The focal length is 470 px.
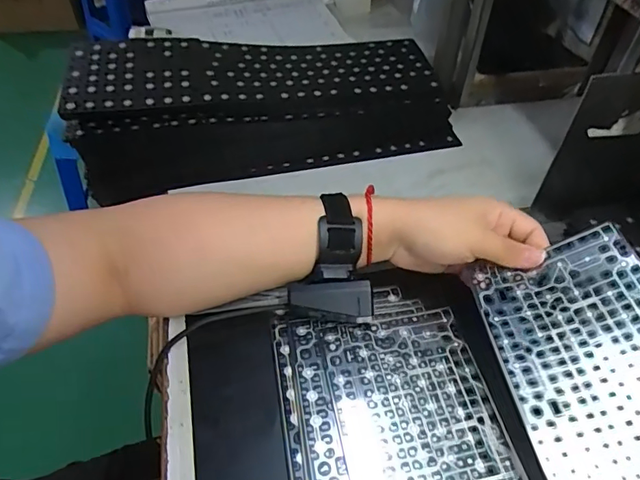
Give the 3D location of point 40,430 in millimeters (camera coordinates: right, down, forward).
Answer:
(-424, 289, 722)

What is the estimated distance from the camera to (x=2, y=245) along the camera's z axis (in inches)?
11.71

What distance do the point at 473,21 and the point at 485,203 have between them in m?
0.320

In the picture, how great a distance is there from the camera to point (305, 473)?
32.3 centimetres

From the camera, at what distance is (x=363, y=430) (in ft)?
1.126

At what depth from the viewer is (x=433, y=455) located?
1.092 feet

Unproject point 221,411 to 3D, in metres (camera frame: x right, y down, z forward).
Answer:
(-0.073, 0.126, 0.350)

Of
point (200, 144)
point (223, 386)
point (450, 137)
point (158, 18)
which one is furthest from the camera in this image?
point (158, 18)

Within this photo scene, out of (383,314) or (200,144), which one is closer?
(383,314)

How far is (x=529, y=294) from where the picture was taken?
1.208 ft

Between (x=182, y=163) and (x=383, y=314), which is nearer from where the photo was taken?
(x=383, y=314)

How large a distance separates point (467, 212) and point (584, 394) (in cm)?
15.1

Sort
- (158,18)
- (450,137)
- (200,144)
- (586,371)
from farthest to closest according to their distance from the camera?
1. (158,18)
2. (450,137)
3. (200,144)
4. (586,371)

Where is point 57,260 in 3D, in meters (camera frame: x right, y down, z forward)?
(-0.196, 0.015, 0.356)

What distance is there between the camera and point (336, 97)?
1.820ft

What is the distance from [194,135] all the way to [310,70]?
16.4 centimetres

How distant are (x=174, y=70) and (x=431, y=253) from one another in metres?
0.352

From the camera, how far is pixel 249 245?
0.374 meters

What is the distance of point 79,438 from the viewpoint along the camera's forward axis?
0.739 meters

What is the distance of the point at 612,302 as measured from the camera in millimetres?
341

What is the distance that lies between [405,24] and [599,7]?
11.76 inches

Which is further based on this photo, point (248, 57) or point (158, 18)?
point (158, 18)

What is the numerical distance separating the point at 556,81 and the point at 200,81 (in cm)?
52.3
